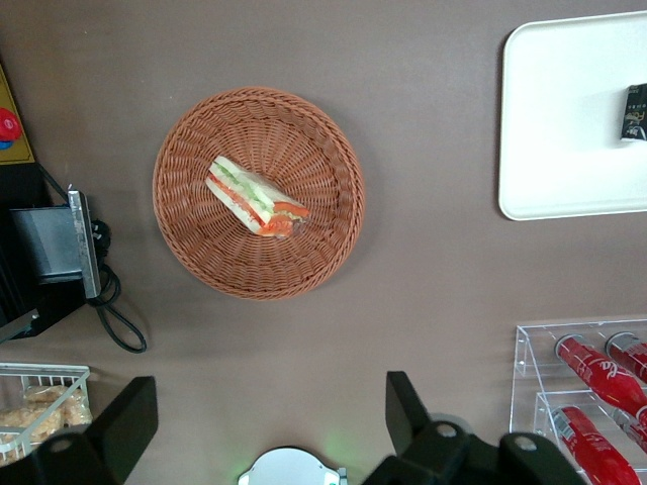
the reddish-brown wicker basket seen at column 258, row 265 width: 28.9 centimeters
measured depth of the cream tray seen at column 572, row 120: 54.9 centimeters
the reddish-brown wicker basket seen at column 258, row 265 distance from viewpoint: 60.8 centimeters
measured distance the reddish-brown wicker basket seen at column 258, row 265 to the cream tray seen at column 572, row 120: 50.1 centimeters
